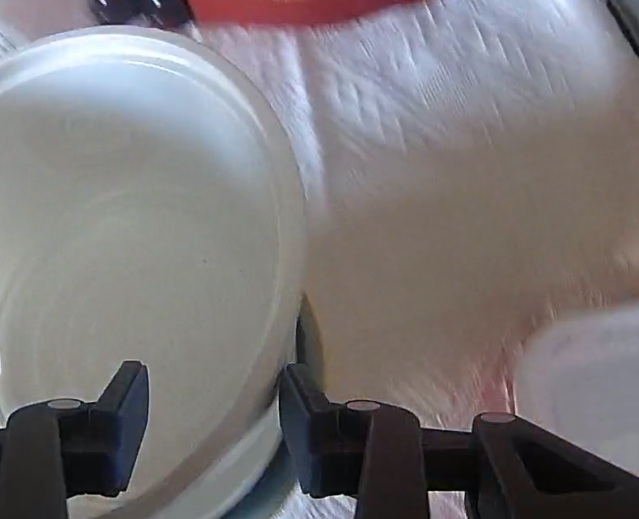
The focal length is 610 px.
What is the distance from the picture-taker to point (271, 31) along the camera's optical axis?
1.187 feet

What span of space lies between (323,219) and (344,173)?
0.090ft

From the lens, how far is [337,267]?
0.295 meters

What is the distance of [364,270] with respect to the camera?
29.4 centimetres

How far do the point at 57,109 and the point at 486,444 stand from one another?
0.426 feet

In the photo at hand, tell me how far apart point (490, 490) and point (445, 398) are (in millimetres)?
191

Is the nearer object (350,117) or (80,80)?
(80,80)

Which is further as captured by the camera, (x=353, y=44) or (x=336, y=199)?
(x=353, y=44)

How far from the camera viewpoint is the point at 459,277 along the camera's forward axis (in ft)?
0.941

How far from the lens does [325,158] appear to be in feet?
1.052

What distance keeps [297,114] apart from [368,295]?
0.369ft

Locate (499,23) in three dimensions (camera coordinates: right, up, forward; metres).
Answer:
(0.113, 0.139, 0.344)

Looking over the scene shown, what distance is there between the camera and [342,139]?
324mm

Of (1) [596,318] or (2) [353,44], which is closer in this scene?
(1) [596,318]

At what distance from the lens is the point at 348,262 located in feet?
0.971

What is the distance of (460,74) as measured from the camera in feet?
1.091

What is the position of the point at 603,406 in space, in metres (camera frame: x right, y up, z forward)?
(0.129, -0.065, 0.249)

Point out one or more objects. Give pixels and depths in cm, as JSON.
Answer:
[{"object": "white cloth", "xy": [451, 137], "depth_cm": 31.7}]
